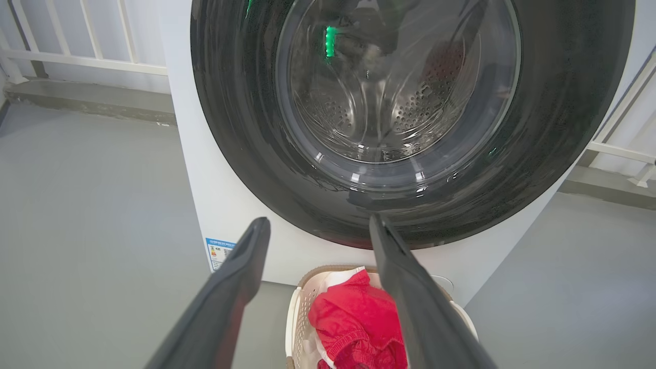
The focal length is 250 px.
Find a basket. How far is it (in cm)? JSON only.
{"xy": [304, 295], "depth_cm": 43.2}
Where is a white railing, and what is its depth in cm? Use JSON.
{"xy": [605, 149], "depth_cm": 111.4}
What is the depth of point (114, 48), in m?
1.024
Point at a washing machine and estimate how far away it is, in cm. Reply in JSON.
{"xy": [365, 68], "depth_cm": 32.2}
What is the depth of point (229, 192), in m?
0.418
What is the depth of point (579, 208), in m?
0.997
